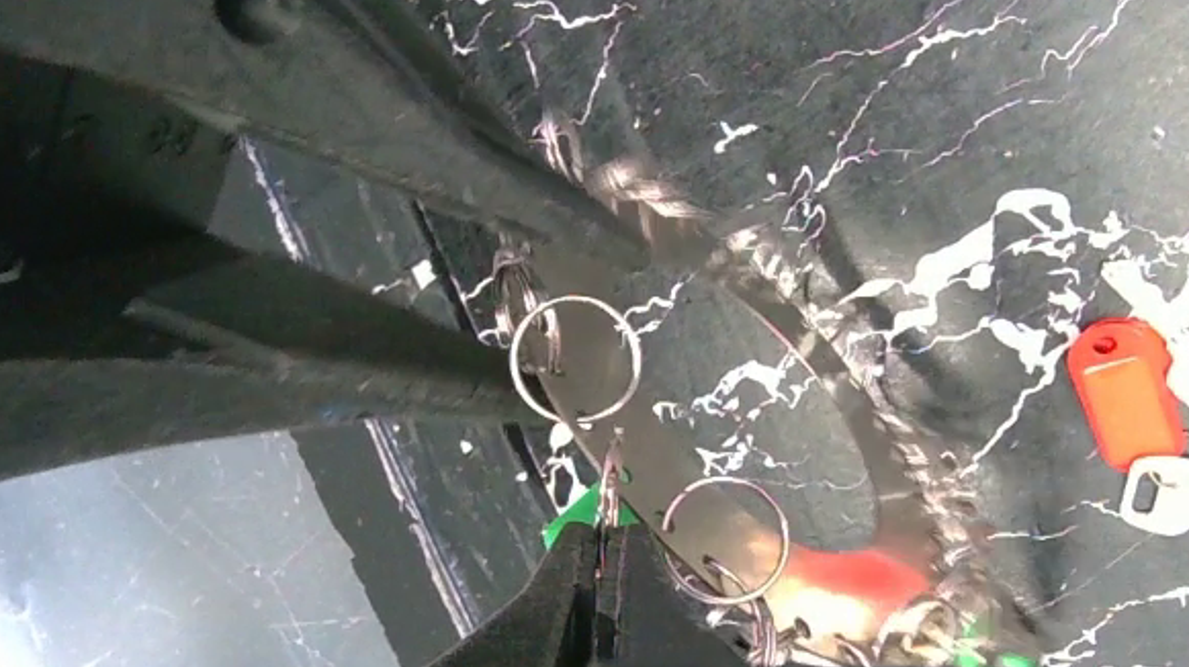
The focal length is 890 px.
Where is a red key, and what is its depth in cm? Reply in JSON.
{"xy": [1118, 357], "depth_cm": 25.2}
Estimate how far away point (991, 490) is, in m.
0.285
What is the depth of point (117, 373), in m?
0.115
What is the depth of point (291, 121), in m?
0.112
